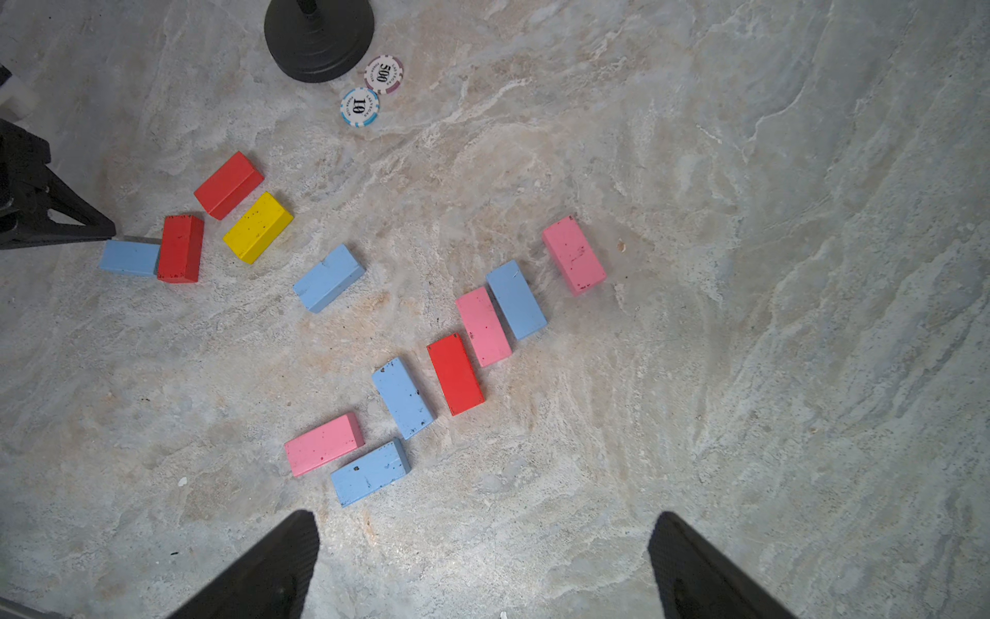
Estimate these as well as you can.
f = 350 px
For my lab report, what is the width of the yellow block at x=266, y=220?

The estimated width of the yellow block at x=266, y=220 is 0.035 meters.

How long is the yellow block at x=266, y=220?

The estimate for the length of the yellow block at x=266, y=220 is 0.060 meters.

